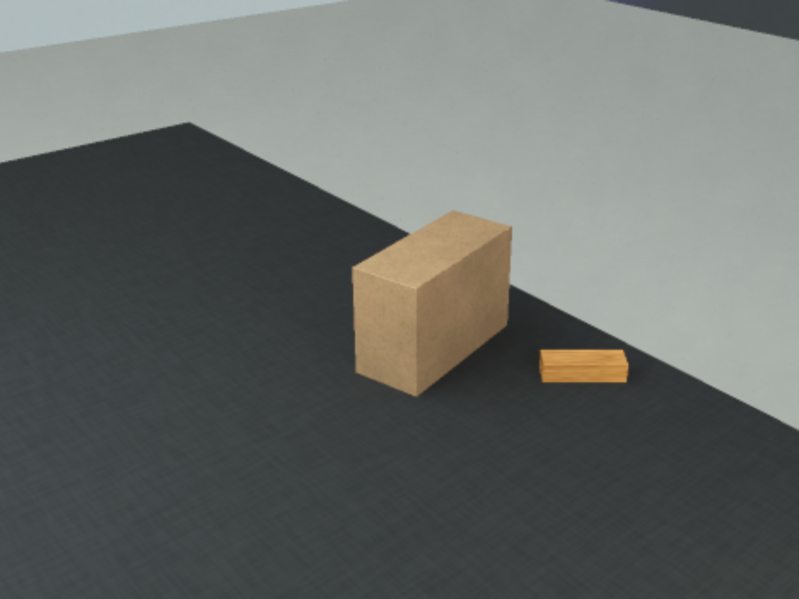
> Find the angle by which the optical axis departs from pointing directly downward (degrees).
roughly 62 degrees
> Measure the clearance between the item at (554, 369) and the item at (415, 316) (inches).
roughly 3 inches
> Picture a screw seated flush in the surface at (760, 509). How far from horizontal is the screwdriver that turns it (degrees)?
roughly 90 degrees
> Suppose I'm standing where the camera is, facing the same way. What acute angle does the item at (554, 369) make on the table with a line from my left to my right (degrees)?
roughly 1 degree
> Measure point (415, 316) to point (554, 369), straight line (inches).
roughly 7 inches
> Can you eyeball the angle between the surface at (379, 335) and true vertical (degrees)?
roughly 0 degrees
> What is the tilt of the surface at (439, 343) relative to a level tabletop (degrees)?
roughly 90 degrees
